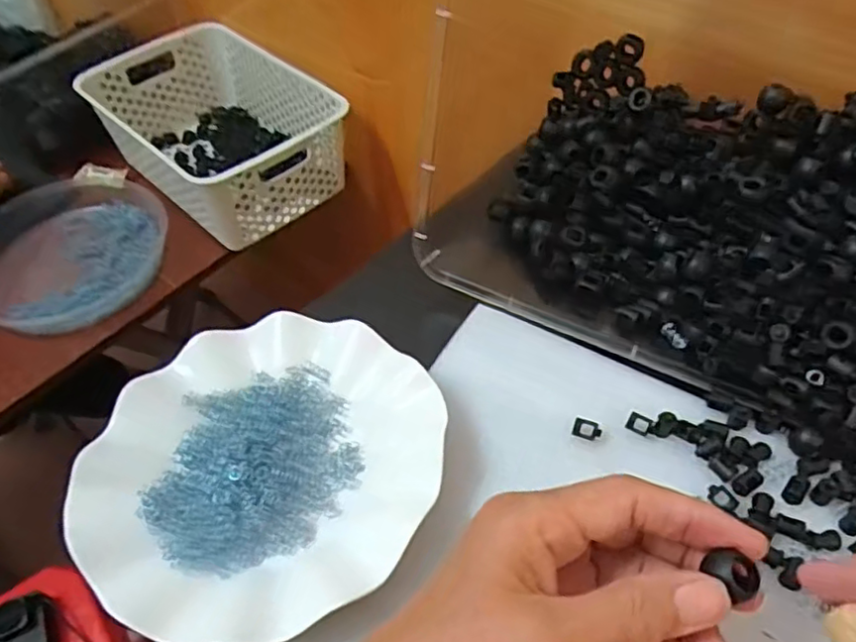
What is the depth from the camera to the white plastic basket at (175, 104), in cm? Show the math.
Edge pixels: (132, 49), (317, 207)
Actual size across the line of sight ≈ 31.0 cm
Size in pixels = sqrt((317 - 132)^2 + (207 - 49)^2) = 243 px
Focal length ≈ 640 px
Depth = focal length * actual size / size in pixels = 640 * 31.0 / 243 = 81.6 cm
